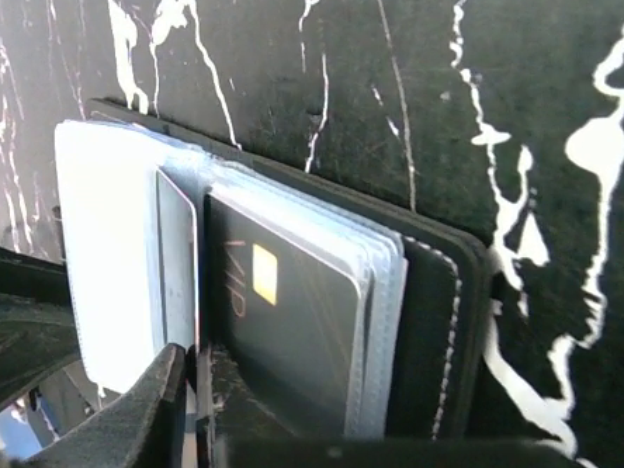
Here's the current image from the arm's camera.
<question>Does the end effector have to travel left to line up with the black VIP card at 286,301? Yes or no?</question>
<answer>No.</answer>
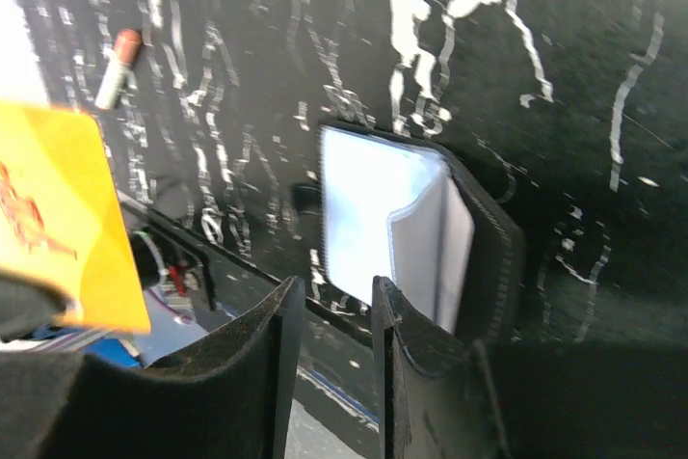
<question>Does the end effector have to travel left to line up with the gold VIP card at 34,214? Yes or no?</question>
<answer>Yes.</answer>
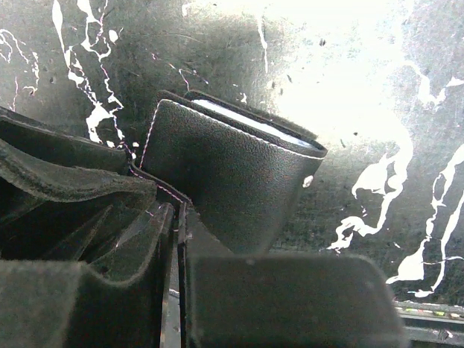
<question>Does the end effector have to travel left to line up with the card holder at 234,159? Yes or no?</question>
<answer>No.</answer>
